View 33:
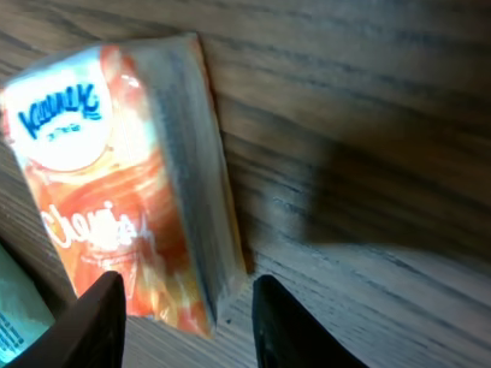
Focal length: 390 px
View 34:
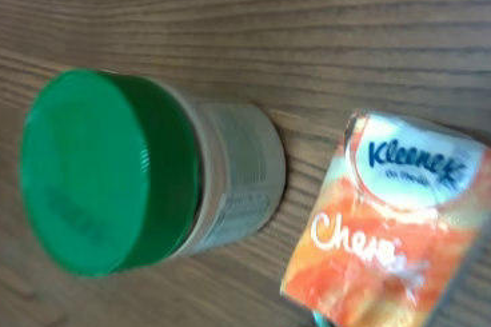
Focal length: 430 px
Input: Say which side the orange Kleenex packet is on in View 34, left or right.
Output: Right.
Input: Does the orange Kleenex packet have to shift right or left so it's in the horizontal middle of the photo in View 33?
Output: Right.
